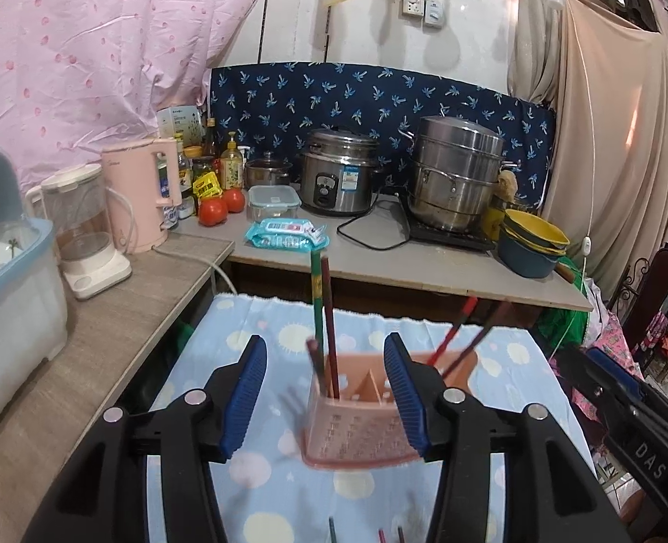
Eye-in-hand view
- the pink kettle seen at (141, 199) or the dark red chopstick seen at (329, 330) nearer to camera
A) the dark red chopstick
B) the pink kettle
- A
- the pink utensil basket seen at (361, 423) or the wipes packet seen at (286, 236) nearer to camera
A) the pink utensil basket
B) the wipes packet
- A
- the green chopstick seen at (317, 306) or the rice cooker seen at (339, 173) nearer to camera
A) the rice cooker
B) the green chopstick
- B
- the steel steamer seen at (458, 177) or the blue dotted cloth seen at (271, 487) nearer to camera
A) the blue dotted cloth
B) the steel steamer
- A
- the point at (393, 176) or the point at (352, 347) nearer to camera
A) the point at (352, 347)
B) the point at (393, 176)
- A
